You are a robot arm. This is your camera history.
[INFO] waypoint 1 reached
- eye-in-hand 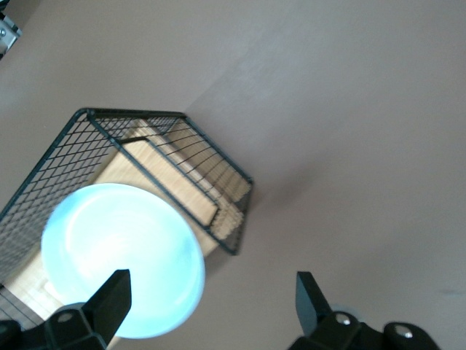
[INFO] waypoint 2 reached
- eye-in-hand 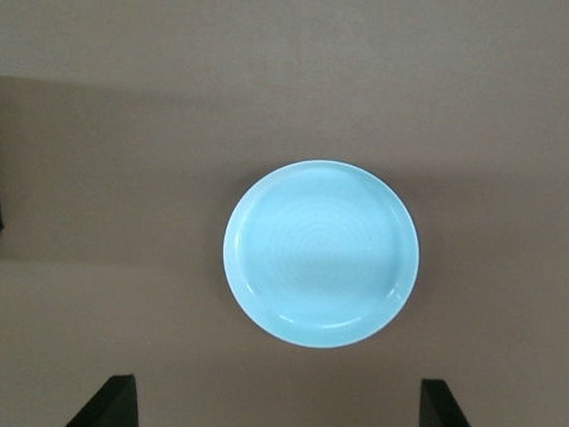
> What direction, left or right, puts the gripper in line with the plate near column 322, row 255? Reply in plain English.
My answer: right.
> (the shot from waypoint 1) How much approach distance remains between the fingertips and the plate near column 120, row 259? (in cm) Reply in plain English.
13.6 centimetres or so.
